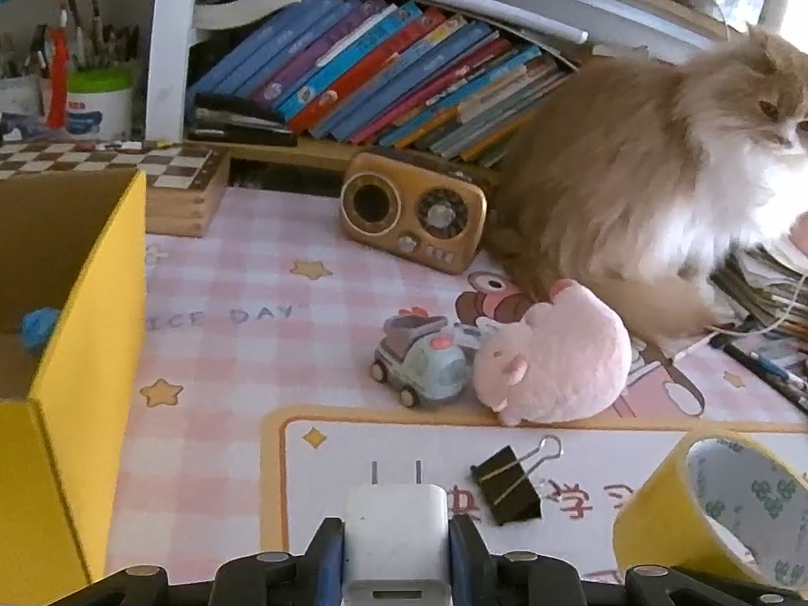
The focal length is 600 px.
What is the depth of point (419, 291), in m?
0.497
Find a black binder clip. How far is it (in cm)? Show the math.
Position in the image: (508, 487)
Edge pixels: (514, 450), (530, 520)
Apparent span = sqrt((530 - 514)^2 + (520 - 450)^2) = 72 px
Physical span: about 4.0 cm
Distance = focal length * physical span / apparent span = 600 * 4.0 / 72 = 33.3 cm
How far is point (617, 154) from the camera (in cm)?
49.7
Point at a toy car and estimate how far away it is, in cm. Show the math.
Position in the image: (421, 366)
Edge pixels: (374, 357), (469, 364)
Apparent span = sqrt((469 - 374)^2 + (364 - 357)^2) = 95 px
Physical span: about 6.1 cm
Distance = focal length * physical span / apparent span = 600 * 6.1 / 95 = 38.5 cm
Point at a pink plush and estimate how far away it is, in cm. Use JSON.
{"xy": [552, 362], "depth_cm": 35.0}
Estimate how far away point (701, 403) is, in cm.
45.2
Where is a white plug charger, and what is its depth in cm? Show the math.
Position in the image: (397, 547)
Edge pixels: (345, 547), (447, 546)
Apparent span = sqrt((447 - 345)^2 + (547 - 546)^2) = 102 px
Physical span: about 2.2 cm
Distance = focal length * physical span / apparent span = 600 * 2.2 / 102 = 12.9 cm
